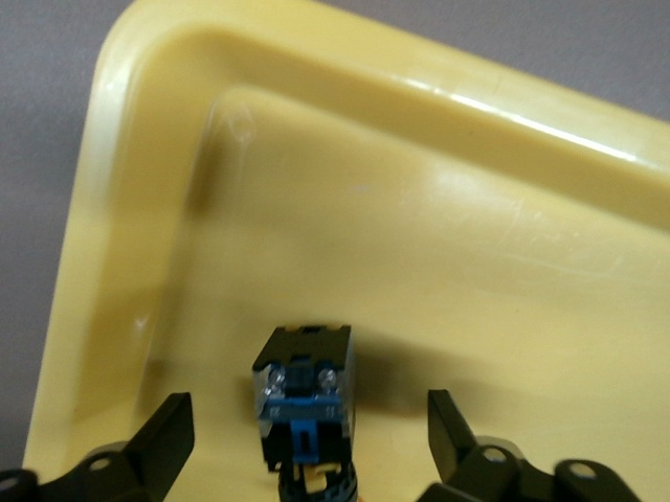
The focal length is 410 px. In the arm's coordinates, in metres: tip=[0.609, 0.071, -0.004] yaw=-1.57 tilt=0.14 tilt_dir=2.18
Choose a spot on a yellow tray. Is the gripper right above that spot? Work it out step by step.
Yellow tray: pixel (296, 162)
Spot straight below the gripper: (310, 400)
Offset right in the image ≈ -0.003 m
Offset up in the image ≈ 0.094 m
Image right, in the arm's axes = (cos(yaw), sin(yaw)) = (cos(-1.57), sin(-1.57)) = (0.001, -1.000)
Image up, in the arm's axes = (-sin(yaw), cos(yaw)) = (1.000, 0.001)
Move = offset right * image right + offset up * image up = -0.003 * (0.001, -1.000) + 0.094 * (1.000, 0.001) = (0.094, 0.003) m
New position = tip + move = (0.609, 0.071) + (0.094, 0.003) = (0.703, 0.074) m
Distance to move = sqrt(0.094^2 + 0.003^2) = 0.094 m
Lined up (within 0.02 m)? 0.094 >= 0.02, so no
